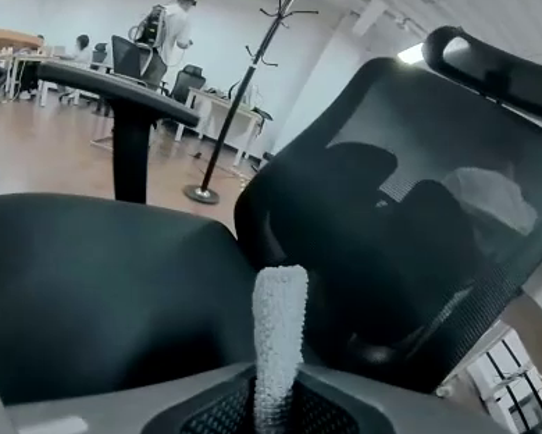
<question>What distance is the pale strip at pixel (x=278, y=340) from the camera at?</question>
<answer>3.1 in.</answer>
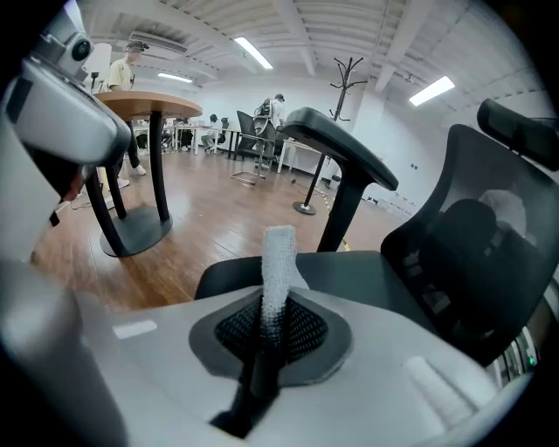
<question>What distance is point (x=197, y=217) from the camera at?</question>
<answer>37.9 in.</answer>
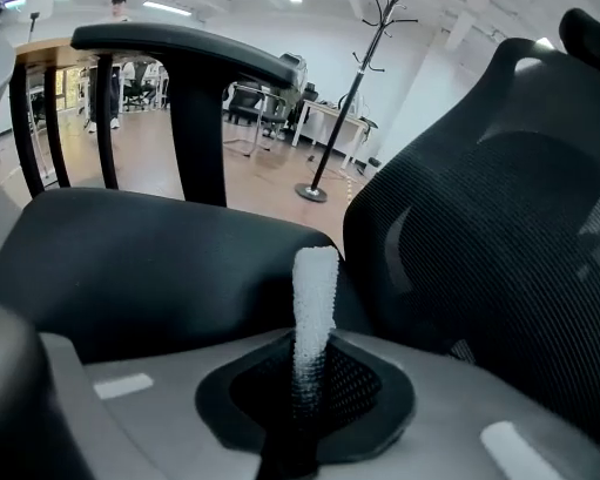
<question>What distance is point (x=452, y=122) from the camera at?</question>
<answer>5.8 in.</answer>
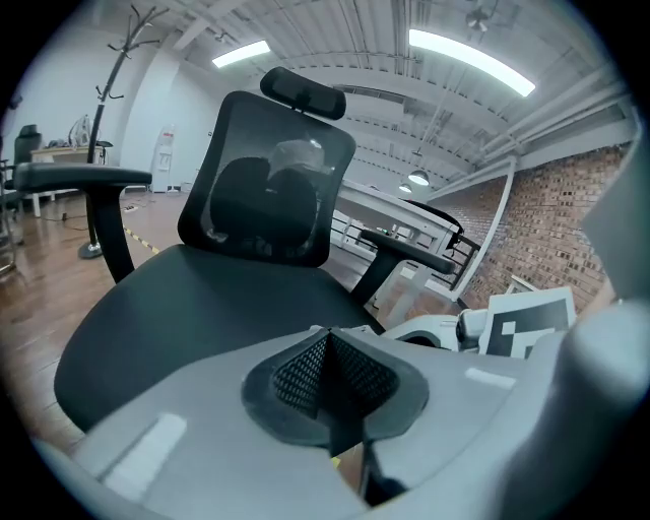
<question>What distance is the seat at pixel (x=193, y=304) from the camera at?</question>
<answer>7.5 in.</answer>
